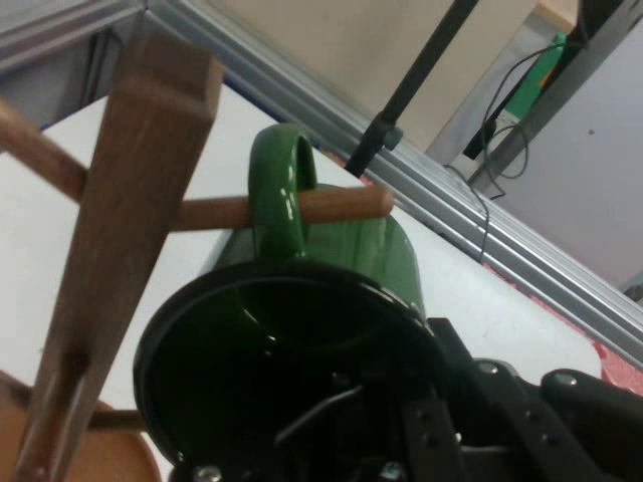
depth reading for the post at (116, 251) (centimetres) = 16.8
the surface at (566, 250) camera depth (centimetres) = 108.2
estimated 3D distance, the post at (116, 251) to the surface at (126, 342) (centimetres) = 31.1
